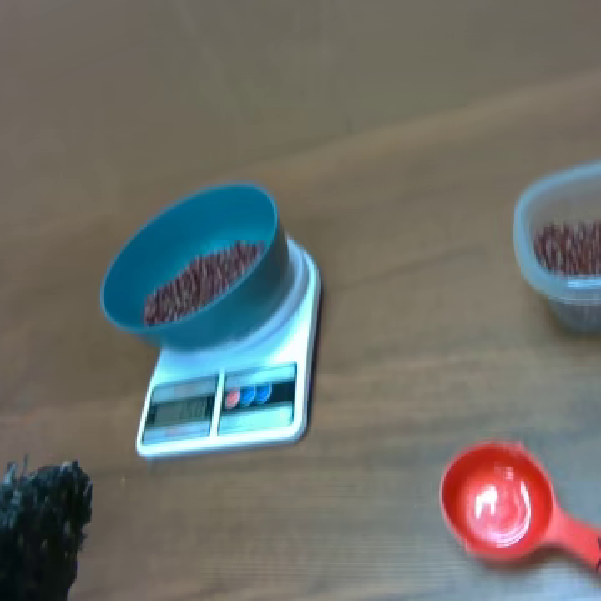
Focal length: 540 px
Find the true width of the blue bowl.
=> about 0.167 m
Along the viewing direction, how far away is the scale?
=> about 0.451 m
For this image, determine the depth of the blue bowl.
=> about 0.518 m
